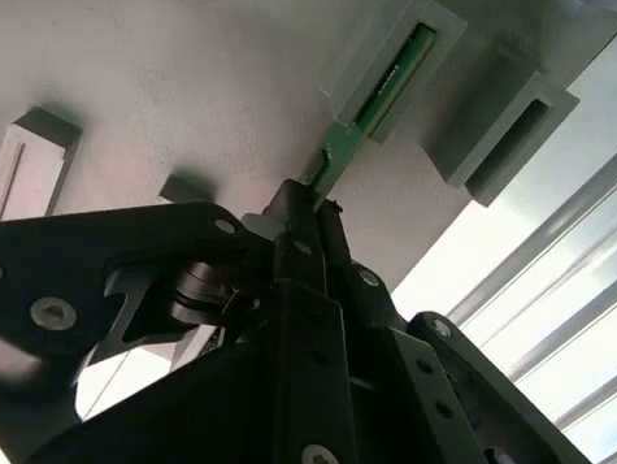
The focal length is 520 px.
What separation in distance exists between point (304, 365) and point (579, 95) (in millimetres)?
132

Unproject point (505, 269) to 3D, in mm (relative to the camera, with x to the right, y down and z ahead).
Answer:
(72, 14, 195)

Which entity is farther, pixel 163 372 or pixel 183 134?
pixel 163 372

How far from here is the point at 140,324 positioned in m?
0.10

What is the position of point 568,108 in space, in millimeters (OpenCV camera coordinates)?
(65, -31, 134)

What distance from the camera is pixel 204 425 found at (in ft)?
0.23

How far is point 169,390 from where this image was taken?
7.4cm

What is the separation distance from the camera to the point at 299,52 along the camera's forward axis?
0.15 meters

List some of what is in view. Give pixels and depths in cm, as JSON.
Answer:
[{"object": "grey holder tray", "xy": [363, 69], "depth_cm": 13.4}]

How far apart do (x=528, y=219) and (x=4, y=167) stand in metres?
0.17

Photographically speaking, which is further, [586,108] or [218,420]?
[586,108]

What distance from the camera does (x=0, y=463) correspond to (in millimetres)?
61

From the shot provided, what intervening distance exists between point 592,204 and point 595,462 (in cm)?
14.3

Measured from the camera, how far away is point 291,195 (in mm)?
151

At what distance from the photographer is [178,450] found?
65mm

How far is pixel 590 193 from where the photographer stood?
18.0cm

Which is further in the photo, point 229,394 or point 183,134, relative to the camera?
point 183,134
